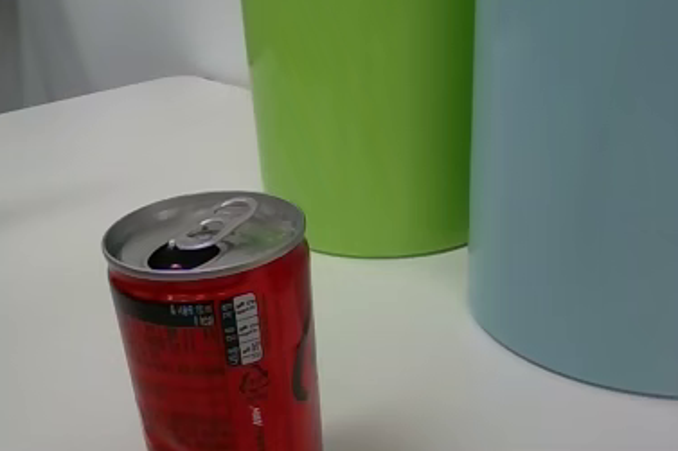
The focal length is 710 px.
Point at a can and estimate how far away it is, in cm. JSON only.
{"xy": [220, 378], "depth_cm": 17.1}
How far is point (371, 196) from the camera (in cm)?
37.2
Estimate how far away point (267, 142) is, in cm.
40.4
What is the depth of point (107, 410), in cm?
29.3
